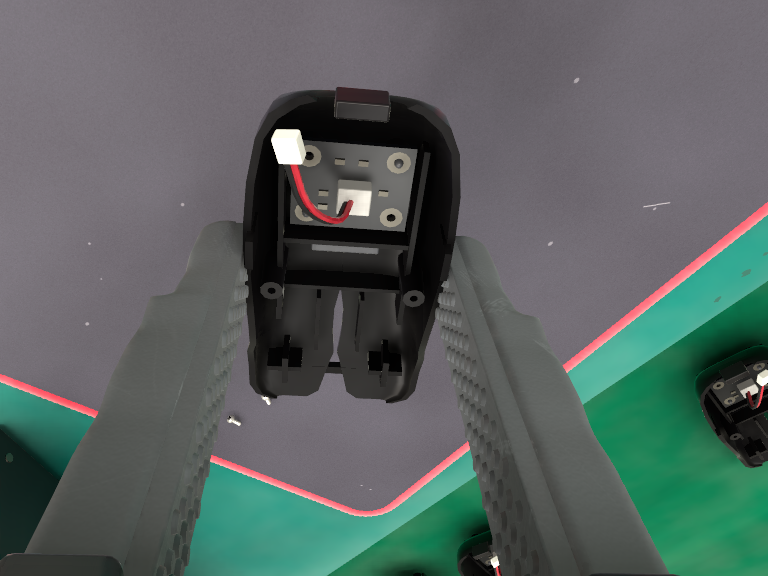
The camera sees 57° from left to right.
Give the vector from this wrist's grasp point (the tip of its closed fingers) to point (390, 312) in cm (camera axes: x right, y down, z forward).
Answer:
(1.1, 1.3, 1.9)

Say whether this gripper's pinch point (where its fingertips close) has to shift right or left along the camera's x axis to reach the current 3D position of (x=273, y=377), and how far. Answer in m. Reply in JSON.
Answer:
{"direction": "left", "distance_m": 0.021}

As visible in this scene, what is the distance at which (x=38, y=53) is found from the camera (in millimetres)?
209

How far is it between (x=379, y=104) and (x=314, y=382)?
0.094 metres

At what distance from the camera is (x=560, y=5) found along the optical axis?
0.677ft

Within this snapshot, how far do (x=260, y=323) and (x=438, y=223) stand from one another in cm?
5.4

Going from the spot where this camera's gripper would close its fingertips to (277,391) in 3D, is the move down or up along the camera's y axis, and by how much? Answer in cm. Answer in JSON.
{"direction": "down", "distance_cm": 3.5}

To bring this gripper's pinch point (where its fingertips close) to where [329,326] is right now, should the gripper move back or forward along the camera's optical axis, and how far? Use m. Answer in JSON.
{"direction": "forward", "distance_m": 0.021}

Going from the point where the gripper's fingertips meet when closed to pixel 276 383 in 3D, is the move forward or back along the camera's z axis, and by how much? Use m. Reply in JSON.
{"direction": "forward", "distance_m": 0.028}

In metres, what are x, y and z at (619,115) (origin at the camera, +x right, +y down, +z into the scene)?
(0.077, -0.057, 0.230)

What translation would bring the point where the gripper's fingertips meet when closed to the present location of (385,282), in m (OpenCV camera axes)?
(0.010, 0.005, 0.010)

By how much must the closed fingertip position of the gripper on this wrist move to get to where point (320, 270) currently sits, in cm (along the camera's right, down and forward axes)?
(-0.7, 0.2, 1.0)

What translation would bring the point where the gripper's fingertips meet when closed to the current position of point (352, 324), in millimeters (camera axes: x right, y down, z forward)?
(1, 16, 21)

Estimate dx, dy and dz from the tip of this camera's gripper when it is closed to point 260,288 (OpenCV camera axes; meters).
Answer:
(-0.020, 0.007, 0.002)

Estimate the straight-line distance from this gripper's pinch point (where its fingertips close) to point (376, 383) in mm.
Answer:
46

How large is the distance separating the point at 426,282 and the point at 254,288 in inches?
1.61

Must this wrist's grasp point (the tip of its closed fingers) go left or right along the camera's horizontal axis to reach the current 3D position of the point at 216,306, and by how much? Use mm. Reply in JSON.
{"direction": "left", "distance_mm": 21}

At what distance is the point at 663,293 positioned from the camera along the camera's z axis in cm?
28.0

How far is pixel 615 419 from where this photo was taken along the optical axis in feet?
1.157

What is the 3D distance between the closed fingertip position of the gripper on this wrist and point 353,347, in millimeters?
34
